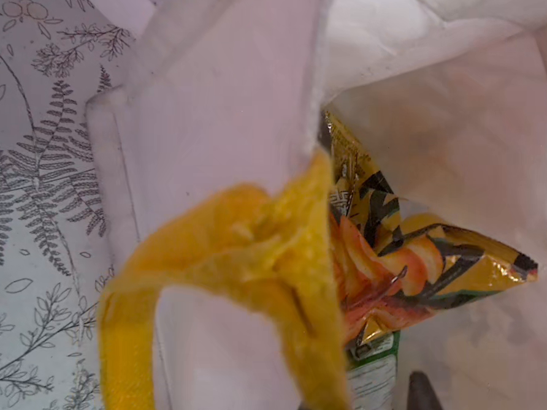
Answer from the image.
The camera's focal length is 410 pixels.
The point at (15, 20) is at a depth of 10.0 in.
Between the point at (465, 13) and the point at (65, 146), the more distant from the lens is the point at (65, 146).
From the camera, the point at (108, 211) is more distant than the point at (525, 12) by 5.3 in.
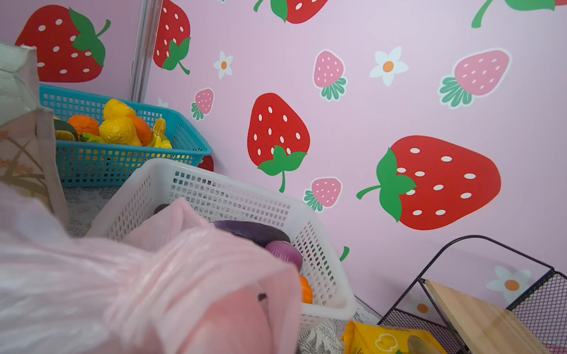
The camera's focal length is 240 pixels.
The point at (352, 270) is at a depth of 21.3 in.
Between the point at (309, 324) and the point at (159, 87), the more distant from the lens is the point at (159, 87).
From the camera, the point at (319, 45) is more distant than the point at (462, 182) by 2.6 in.
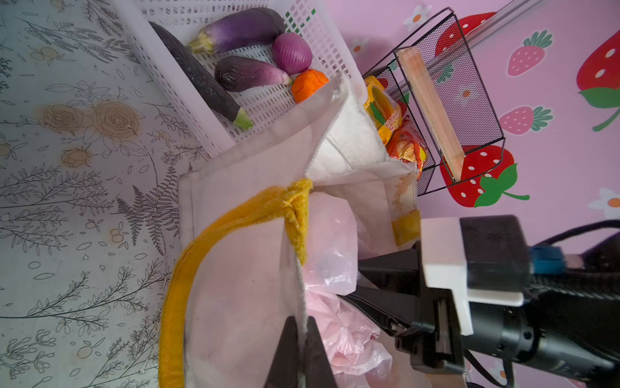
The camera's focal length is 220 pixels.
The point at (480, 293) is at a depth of 5.0 in.
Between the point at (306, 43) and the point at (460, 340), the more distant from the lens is the point at (306, 43).
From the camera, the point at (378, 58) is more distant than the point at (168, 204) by 14.4 in.
